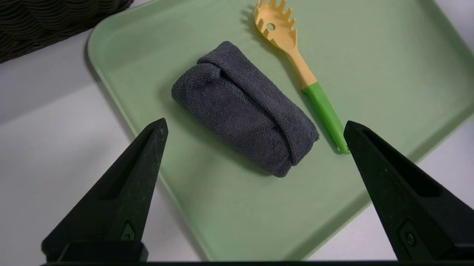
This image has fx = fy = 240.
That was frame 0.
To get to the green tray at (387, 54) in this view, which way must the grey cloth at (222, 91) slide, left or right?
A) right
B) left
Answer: A
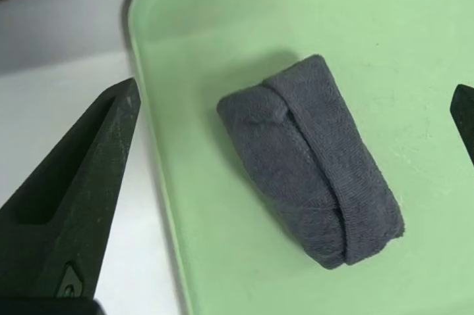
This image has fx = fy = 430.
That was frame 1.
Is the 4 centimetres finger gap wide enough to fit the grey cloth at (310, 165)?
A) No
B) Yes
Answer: A
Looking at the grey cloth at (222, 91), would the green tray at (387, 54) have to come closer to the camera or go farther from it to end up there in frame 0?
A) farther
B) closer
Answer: B
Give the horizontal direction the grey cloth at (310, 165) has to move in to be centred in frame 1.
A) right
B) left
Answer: B
